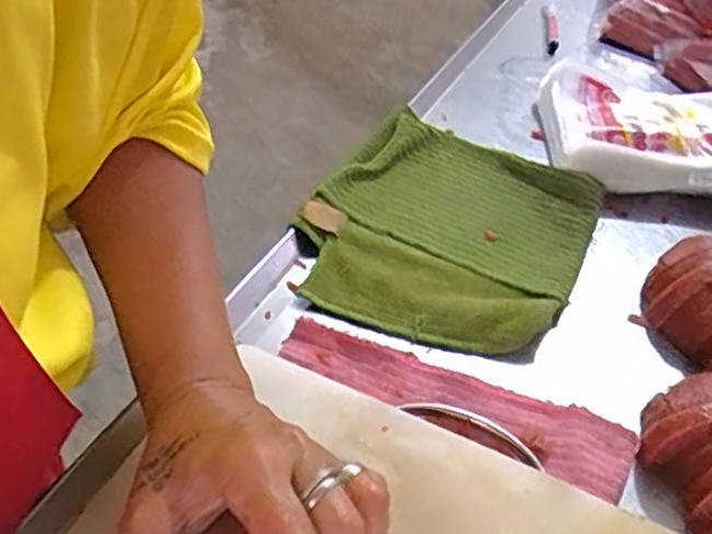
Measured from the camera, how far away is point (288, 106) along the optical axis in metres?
2.215

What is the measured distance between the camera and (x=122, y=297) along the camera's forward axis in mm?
360

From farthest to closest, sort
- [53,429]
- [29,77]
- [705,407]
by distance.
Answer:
[705,407], [53,429], [29,77]

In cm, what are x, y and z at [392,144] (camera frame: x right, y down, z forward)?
(3.1, -10.4, 60.8)

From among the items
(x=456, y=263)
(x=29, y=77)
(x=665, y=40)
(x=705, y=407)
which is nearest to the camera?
(x=29, y=77)

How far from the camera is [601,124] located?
0.639 meters

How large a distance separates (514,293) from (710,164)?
244 millimetres

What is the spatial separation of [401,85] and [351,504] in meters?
2.117

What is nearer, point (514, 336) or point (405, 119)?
point (514, 336)

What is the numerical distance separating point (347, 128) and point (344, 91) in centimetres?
22.1

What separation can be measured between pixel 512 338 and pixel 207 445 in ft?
0.779

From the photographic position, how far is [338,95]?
7.319 ft

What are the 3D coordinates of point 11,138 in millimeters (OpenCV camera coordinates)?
(-106, -39, 224)

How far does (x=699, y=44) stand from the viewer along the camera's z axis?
78.2 centimetres

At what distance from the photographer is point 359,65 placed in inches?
91.80

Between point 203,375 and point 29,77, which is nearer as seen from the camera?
point 29,77

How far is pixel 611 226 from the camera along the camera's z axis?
58.2 centimetres

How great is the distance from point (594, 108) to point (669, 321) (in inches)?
10.10

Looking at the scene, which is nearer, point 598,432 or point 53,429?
point 53,429

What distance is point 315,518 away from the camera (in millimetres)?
265

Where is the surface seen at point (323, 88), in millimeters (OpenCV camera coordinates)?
(-103, -569, 2287)

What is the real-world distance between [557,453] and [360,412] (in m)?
0.119

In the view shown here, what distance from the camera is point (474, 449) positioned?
386 mm
